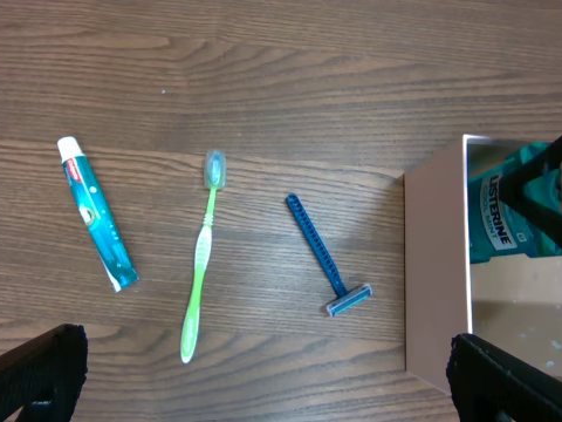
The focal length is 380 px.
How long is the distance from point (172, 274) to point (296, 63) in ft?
0.792

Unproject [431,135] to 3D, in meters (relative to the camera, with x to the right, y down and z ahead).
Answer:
(0.151, -0.076, 0.389)

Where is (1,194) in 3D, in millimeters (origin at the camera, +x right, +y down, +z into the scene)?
(-254, -15, 333)

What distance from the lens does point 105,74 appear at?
36.5 cm

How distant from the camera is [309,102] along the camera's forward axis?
0.382m

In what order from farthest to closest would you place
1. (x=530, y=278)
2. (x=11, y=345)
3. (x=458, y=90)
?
(x=458, y=90) → (x=530, y=278) → (x=11, y=345)

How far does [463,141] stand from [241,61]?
22.5 cm

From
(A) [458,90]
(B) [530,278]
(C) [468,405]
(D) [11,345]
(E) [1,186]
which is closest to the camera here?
(C) [468,405]

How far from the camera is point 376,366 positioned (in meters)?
0.340

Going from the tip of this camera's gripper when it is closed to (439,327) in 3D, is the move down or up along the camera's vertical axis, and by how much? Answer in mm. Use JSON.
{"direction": "down", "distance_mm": 54}

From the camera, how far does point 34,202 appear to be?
33.5 cm

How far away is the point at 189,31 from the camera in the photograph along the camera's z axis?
0.383m

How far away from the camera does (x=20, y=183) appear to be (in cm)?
33.6

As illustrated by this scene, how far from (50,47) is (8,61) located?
0.042 metres

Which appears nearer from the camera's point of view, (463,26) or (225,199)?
(225,199)

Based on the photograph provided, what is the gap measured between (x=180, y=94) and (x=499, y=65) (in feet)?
1.107

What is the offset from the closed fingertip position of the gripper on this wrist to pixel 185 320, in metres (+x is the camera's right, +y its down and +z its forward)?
(-0.077, 0.060, 0.228)

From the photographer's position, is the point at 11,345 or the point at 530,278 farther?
the point at 530,278

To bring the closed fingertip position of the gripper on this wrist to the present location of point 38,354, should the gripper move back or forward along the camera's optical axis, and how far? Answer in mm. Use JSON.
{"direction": "back", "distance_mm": 21}

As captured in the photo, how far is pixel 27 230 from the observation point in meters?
0.329

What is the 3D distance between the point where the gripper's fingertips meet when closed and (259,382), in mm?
259

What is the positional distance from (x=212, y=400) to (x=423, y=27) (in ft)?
1.397

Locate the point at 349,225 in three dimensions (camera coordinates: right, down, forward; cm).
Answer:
(6.4, 1.4, 36.2)

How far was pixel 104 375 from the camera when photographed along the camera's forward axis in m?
0.314

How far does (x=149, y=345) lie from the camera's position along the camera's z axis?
32.3 cm

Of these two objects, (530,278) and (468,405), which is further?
(530,278)

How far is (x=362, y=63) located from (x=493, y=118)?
147 mm
